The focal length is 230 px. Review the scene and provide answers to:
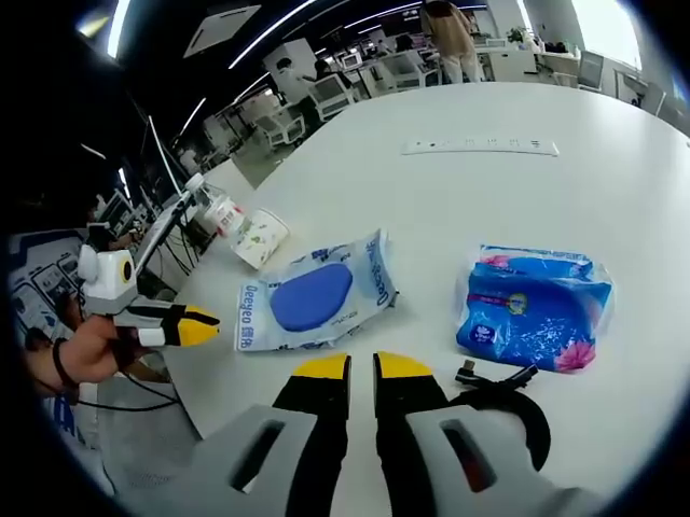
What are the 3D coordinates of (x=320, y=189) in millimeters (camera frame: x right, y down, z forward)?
(-68, -124, 429)

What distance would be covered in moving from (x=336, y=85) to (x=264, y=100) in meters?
2.812

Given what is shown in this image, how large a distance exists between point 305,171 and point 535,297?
1.751 ft

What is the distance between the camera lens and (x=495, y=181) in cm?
25.3

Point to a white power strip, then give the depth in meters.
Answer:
(480, 145), 0.316 meters

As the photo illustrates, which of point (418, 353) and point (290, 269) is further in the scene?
point (290, 269)

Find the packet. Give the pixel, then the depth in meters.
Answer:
(317, 296), 0.241 meters

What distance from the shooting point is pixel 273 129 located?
2631mm

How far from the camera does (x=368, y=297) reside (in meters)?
0.212

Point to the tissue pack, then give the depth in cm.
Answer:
(535, 308), 13.5 cm

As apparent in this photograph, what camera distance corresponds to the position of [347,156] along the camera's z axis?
48.4 centimetres

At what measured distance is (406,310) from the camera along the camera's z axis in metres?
0.201

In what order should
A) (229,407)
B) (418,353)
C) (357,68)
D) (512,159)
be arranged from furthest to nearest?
(357,68) → (512,159) → (229,407) → (418,353)

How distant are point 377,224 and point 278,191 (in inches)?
13.45

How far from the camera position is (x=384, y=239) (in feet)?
0.796

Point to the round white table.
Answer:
(562, 204)

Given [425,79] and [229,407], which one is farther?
[425,79]

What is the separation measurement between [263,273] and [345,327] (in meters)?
0.192

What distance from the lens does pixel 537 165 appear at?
0.236 metres

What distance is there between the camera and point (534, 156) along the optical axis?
24.8 centimetres

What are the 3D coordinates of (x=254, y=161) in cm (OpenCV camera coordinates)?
(-197.5, -179.3, 389.0)
